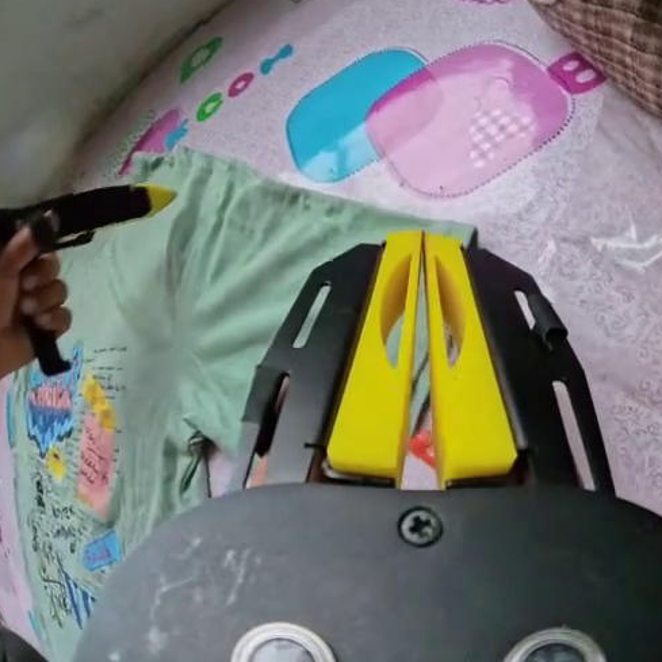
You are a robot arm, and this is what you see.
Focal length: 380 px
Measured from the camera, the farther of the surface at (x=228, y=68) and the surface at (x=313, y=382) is the surface at (x=228, y=68).
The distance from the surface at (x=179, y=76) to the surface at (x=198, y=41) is 10.1 centimetres.
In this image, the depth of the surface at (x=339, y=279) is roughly 9.8 centimetres.
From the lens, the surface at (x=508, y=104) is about 22.4 centimetres away.
